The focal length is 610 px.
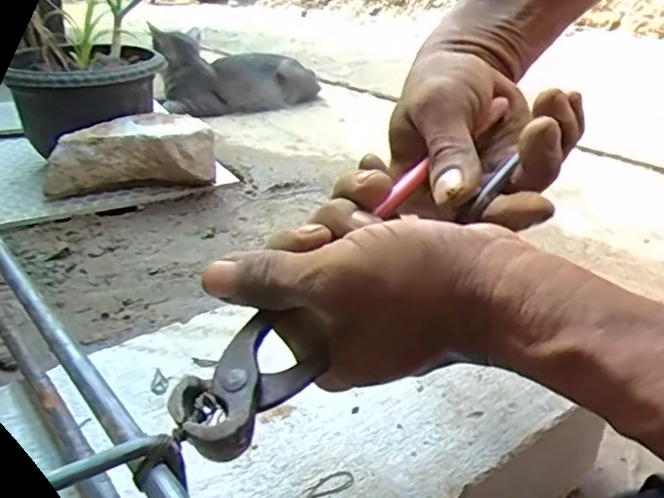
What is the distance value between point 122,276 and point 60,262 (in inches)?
3.29

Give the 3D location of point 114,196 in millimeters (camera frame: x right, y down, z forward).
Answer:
(-288, -70, 801)

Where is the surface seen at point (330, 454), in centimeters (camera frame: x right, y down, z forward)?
(-0.1, 9.3, 27.4)

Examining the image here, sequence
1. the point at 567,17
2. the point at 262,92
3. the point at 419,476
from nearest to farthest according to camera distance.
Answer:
the point at 419,476
the point at 567,17
the point at 262,92

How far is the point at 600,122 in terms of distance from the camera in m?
2.06

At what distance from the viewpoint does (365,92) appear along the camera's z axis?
1486 mm

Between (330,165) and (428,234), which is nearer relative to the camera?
(428,234)

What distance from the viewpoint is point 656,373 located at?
0.16m

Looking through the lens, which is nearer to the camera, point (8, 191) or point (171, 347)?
point (171, 347)

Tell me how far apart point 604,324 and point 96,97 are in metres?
0.83

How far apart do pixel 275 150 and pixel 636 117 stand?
157.0cm

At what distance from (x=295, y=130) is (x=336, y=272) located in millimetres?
997

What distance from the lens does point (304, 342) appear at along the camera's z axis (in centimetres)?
22.4

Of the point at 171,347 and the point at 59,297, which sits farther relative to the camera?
the point at 59,297

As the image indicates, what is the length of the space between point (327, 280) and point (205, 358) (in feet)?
0.57

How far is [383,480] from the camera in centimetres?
26.0

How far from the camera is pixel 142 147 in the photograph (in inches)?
30.47

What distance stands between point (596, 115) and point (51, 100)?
1760 millimetres

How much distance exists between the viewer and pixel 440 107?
260 mm

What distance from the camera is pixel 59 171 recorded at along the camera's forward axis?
2.475ft

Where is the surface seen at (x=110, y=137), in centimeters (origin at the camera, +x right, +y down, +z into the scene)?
(-27.8, -14.0, 76.0)

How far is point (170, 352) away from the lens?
0.34 meters

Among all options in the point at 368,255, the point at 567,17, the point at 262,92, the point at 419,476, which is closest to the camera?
the point at 368,255
